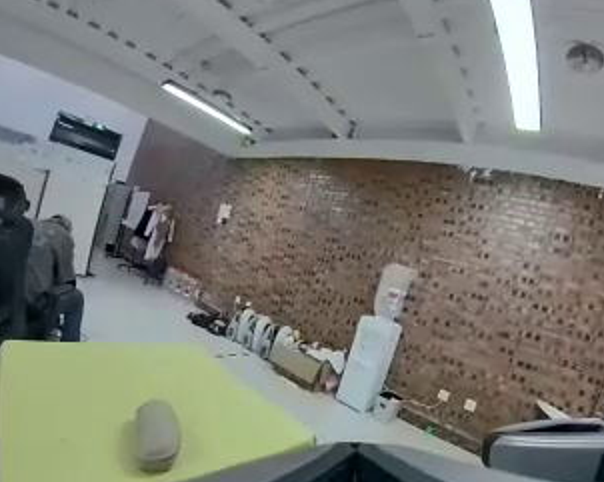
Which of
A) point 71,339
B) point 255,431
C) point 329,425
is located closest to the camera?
point 255,431

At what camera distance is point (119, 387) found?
2.019 feet

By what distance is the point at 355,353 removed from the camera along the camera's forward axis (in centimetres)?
249.9

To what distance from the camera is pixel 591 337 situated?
1.58m

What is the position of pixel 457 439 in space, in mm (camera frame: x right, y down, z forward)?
(1289, 1655, 1973)

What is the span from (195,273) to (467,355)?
13.775 feet

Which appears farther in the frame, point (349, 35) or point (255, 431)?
point (349, 35)

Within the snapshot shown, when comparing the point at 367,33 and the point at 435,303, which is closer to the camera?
the point at 367,33

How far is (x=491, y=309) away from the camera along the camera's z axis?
7.061ft

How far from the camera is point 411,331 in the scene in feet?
8.35

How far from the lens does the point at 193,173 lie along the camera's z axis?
5.86 m

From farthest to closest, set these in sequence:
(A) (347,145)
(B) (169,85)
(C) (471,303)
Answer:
(A) (347,145), (B) (169,85), (C) (471,303)

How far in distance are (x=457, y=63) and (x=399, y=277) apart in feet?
5.93

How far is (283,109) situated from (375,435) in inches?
152.45

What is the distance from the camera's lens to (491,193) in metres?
2.41

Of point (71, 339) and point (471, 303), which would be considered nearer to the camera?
point (71, 339)

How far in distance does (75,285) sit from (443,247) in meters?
2.87

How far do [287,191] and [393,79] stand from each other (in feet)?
6.40

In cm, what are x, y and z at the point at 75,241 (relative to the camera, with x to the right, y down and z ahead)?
(-342.8, -11.9, 417.5)

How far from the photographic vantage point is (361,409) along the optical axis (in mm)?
2318

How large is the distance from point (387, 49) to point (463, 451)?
339.4 cm

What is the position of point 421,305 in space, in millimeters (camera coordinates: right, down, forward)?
(1079, 565, 2553)

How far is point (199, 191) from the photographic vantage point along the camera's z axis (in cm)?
551.4
